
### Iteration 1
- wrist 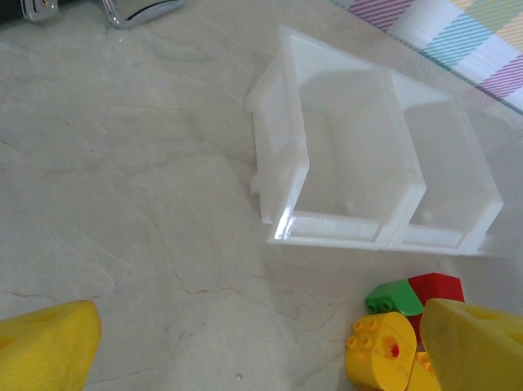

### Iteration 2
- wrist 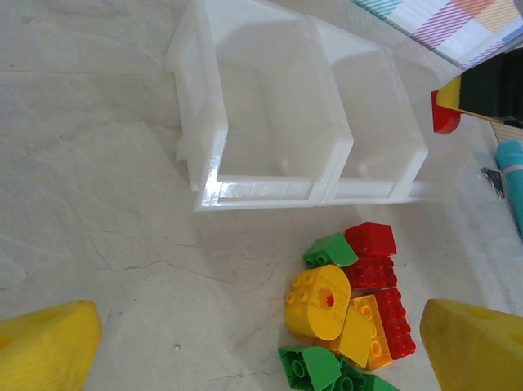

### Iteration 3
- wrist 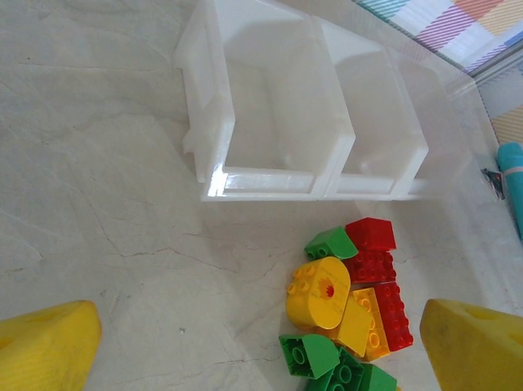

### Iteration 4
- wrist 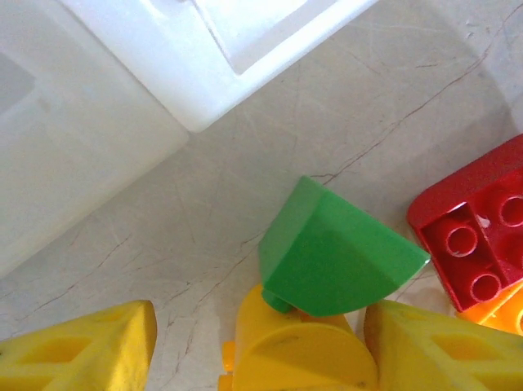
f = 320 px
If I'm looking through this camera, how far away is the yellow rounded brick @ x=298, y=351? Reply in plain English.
Approximately 8.1 cm.
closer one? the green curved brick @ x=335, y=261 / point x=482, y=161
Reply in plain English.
The closer one is the green curved brick @ x=335, y=261.
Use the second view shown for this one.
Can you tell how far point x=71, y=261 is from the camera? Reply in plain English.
It's roughly 20.6 cm from the lens.
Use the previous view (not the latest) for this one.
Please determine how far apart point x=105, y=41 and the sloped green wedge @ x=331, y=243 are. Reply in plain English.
About 26.9 cm, straight-line.
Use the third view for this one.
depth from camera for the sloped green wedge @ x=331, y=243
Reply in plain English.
It's about 29.4 cm away.
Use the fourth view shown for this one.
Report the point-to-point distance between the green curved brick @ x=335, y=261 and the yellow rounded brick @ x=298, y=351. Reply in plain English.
roughly 2.6 cm
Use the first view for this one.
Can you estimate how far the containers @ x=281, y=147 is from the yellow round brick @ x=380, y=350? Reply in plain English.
My estimate is 17.5 cm.
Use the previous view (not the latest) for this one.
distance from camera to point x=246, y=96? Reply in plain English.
Estimated at 34.2 cm.
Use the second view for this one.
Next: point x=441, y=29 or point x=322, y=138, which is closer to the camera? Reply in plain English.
The nearer one is point x=322, y=138.
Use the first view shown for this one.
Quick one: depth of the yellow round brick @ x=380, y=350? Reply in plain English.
Looks like 24.5 cm.
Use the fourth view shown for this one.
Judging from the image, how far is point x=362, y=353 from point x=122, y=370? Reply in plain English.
approx 5.9 cm
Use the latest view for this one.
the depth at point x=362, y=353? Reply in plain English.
The depth is 8.2 cm.
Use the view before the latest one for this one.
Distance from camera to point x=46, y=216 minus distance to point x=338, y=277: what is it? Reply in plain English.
Estimated -7.4 cm.
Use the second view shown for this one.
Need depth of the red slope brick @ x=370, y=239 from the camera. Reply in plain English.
Close to 31.9 cm.
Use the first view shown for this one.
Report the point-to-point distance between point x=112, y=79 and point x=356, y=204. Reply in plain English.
roughly 25.1 cm
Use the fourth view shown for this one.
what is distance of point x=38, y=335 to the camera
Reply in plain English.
It's 6.9 cm away.
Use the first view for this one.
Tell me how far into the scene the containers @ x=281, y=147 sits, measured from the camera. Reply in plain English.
Estimated at 25.0 cm.
